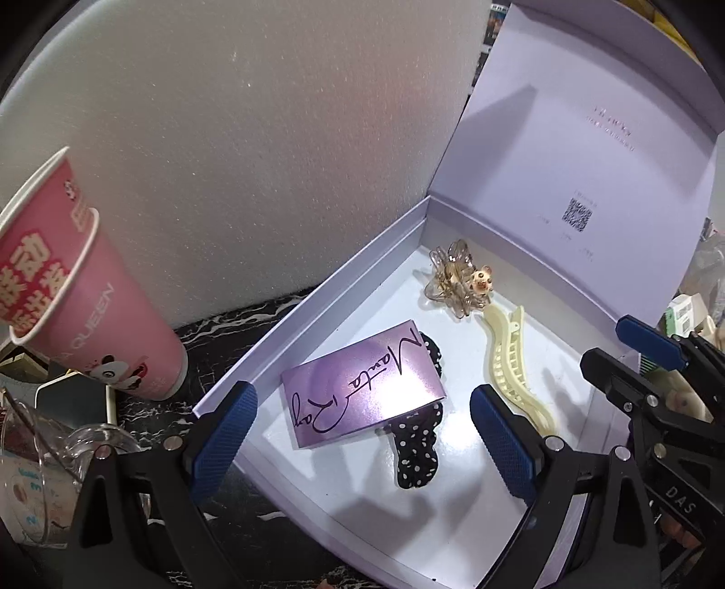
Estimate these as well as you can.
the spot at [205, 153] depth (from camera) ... 10.9 cm
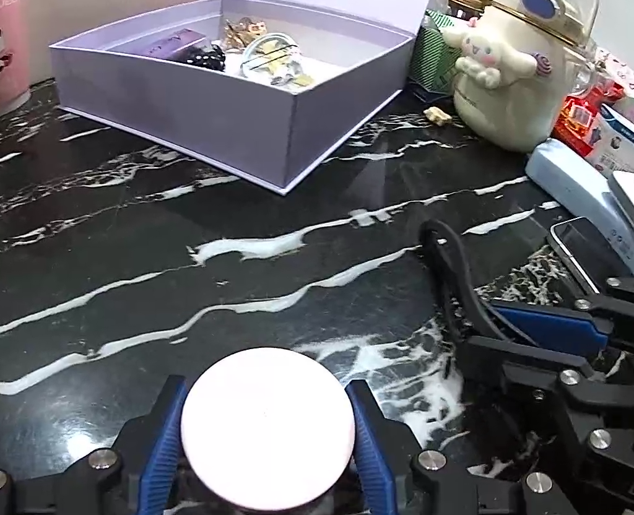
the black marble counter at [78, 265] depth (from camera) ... 14.7 cm
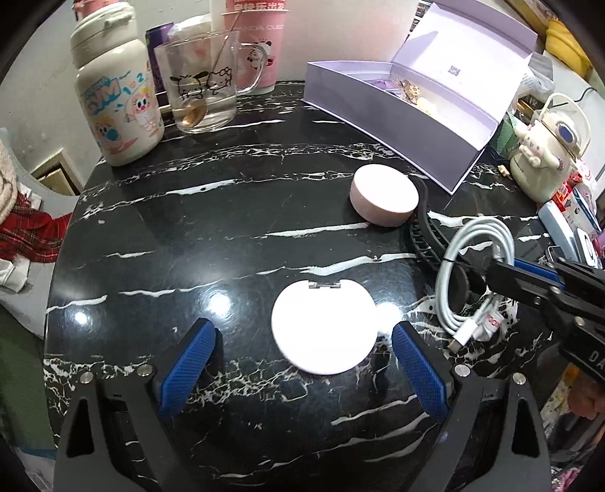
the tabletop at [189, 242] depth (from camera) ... 14.2 cm
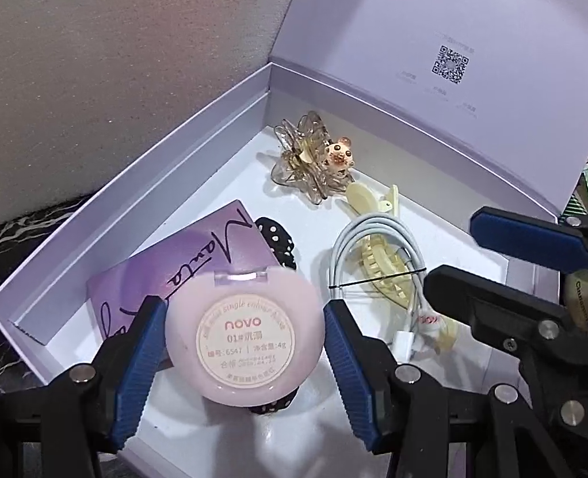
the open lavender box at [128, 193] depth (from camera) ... 15.7 cm
